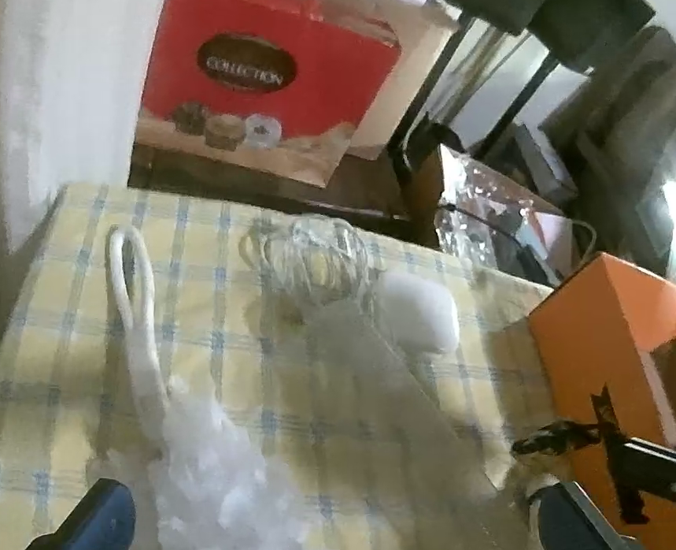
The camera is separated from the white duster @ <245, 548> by 14.9 centimeters.
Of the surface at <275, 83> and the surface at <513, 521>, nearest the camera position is the surface at <513, 521>.
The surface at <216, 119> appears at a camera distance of 58.1 centimeters.
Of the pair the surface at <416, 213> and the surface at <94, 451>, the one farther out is the surface at <416, 213>.
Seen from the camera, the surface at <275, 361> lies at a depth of 27.9 centimeters.
